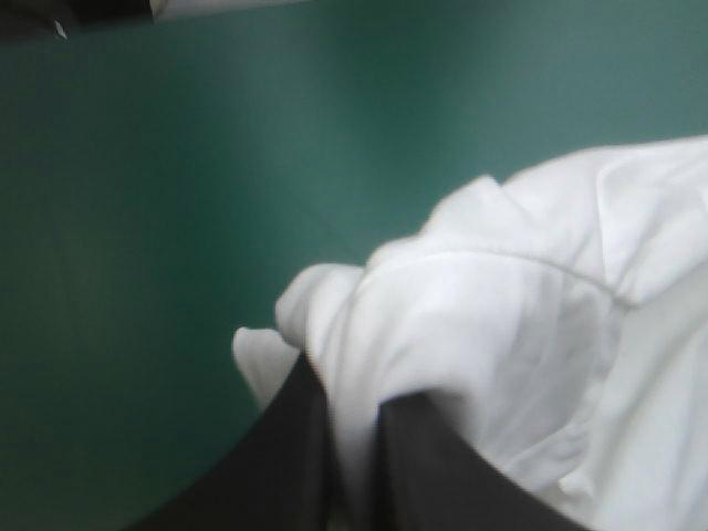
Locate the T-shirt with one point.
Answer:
(498, 331)

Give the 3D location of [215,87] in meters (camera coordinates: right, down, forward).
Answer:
(-0.130, -0.145, 0.531)

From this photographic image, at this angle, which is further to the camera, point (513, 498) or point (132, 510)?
point (132, 510)

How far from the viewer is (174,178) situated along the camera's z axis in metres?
0.488

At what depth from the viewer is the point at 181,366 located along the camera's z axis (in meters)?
0.418

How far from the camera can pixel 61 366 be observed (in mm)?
419

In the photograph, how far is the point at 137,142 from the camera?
50.4cm

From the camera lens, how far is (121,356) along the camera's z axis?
42.1 centimetres

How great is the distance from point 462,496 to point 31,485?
1.369 ft

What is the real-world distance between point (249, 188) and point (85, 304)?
16.2 centimetres

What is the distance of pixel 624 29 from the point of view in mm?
551

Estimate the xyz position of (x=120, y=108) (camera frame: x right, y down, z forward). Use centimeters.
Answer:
(-21.6, -12.2, 52.0)

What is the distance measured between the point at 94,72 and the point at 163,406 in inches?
13.21

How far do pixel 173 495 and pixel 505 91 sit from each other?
440 mm

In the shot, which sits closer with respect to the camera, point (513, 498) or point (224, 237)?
point (513, 498)

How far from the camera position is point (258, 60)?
545 millimetres

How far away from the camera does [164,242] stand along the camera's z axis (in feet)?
1.515
